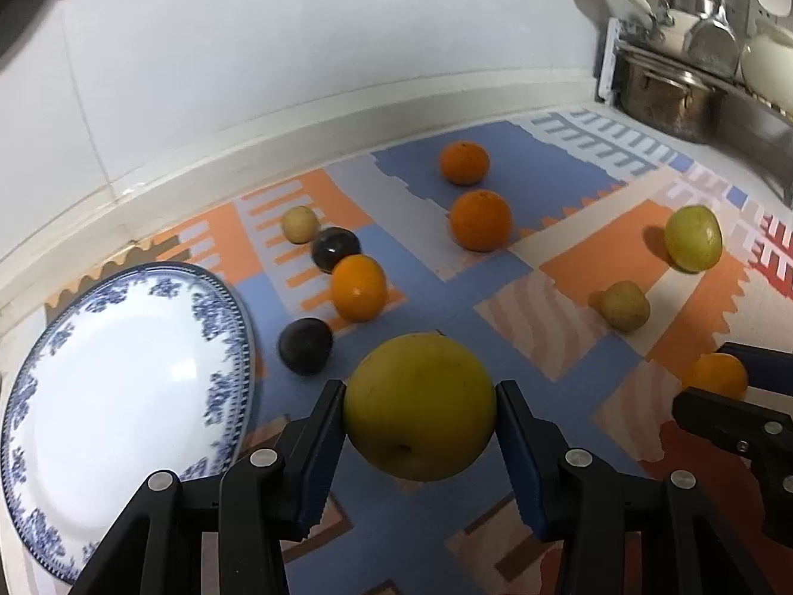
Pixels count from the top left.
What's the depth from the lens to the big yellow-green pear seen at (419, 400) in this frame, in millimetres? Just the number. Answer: 97
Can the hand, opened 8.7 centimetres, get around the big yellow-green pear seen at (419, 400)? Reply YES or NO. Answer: YES
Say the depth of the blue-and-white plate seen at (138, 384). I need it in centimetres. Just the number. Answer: 16
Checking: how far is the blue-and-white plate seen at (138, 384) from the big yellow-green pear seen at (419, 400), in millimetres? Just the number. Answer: 172
